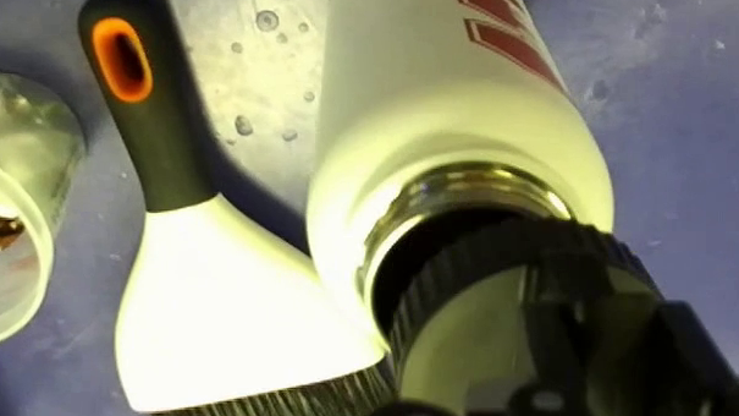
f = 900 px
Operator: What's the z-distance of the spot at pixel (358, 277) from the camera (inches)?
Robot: 9.3 inches
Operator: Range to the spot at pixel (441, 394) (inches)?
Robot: 6.8 inches
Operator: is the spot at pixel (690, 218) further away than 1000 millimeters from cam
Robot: no
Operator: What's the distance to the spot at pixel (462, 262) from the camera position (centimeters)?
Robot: 18.2 centimeters
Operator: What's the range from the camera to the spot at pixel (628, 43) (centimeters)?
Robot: 43.6 centimeters
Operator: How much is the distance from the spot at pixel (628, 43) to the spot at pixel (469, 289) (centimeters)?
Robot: 29.9 centimeters
